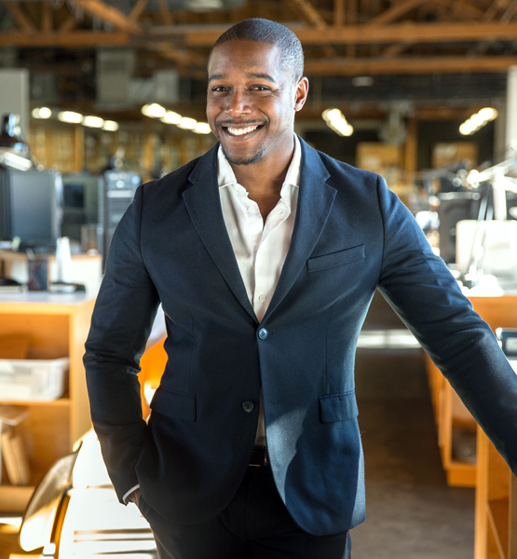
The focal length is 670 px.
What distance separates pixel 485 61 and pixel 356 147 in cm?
929

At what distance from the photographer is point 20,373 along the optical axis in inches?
119

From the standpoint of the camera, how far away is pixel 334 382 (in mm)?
1225

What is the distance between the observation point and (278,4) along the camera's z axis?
12836 mm

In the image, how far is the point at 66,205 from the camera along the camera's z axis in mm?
6387

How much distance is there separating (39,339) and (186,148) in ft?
63.6

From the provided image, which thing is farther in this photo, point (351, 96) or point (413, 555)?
point (351, 96)

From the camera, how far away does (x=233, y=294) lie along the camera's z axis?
3.85ft

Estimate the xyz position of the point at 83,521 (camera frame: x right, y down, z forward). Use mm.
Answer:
(-473, 653, 1814)

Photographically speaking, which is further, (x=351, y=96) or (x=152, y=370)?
(x=351, y=96)

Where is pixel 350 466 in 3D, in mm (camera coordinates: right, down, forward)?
(172, 349, 1253)

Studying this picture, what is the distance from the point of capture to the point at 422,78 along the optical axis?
47.9 ft

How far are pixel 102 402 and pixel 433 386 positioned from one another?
390 cm

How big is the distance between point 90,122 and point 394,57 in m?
7.69

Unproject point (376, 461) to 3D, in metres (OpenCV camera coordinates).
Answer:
(0.67, 1.03, 3.78)

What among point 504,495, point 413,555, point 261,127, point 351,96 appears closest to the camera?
point 261,127

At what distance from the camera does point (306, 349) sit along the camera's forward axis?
3.91 ft

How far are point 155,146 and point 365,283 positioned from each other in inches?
725

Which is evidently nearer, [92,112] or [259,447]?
[259,447]

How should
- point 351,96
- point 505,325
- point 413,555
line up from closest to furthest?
point 413,555 → point 505,325 → point 351,96

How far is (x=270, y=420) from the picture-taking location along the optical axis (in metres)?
1.19

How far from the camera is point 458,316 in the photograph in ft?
3.95

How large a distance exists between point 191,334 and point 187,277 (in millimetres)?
106
